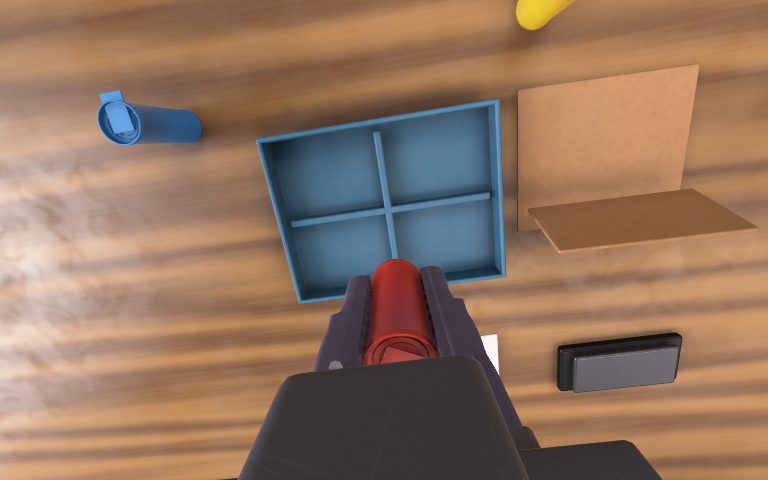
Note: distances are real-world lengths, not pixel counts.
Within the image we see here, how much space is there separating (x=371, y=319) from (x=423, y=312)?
21 mm

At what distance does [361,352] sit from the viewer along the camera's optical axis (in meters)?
0.109

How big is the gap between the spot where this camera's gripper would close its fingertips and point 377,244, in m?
0.111

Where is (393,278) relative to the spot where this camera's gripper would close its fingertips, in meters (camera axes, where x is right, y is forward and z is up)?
(-0.002, -0.019, 0.006)

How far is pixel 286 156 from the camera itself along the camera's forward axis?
0.253m

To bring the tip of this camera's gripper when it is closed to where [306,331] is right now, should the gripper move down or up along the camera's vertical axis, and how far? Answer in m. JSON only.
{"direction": "down", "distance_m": 0.071}

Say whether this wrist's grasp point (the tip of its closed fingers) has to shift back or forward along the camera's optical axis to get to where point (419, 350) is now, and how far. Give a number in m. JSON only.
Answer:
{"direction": "back", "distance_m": 0.056}

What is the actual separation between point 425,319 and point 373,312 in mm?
22

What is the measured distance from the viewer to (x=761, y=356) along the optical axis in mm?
326

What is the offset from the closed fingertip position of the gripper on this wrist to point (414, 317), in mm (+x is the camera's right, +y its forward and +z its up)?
(5, -50, -5)

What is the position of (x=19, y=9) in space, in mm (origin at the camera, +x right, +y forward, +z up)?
(-281, 241, 178)

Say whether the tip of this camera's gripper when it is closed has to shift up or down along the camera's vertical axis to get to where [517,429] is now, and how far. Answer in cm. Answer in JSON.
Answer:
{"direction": "down", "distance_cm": 1.7}

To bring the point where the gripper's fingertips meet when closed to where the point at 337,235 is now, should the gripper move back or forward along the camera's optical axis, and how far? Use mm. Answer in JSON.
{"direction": "forward", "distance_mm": 106}

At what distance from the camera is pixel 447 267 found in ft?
0.920

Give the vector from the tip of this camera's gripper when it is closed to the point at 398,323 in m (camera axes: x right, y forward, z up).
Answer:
(-0.002, -0.056, -0.006)

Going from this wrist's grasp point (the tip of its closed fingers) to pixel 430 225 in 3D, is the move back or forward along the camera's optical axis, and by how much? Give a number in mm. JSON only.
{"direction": "forward", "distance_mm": 102}

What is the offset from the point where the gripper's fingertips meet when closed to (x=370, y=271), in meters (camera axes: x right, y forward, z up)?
(-0.019, 0.116, -0.004)

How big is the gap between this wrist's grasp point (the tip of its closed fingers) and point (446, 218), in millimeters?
118

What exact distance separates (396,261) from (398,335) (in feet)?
0.218

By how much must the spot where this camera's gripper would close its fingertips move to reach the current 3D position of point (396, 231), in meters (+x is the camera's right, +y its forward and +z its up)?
(0.004, 0.104, 0.031)
